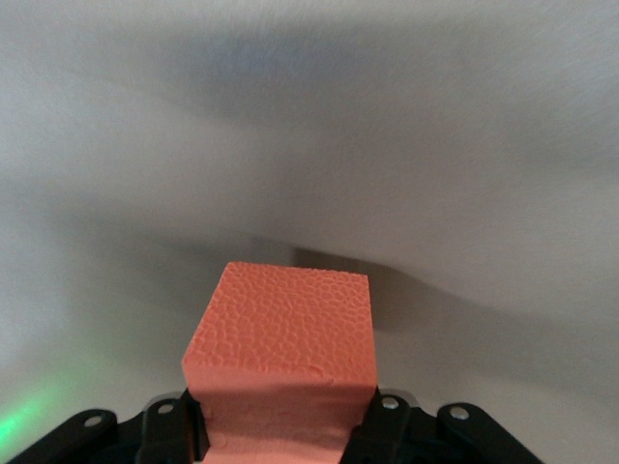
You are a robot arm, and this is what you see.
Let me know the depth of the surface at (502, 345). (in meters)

approx. 0.165 meters

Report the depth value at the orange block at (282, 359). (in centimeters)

approx. 11.6 centimeters

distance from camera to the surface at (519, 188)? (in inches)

approx. 5.4 inches

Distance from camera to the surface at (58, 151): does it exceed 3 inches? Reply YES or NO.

YES

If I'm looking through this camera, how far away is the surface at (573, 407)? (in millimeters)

approx. 164 millimeters

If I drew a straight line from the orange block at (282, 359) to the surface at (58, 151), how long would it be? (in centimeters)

approx. 18.6 centimeters

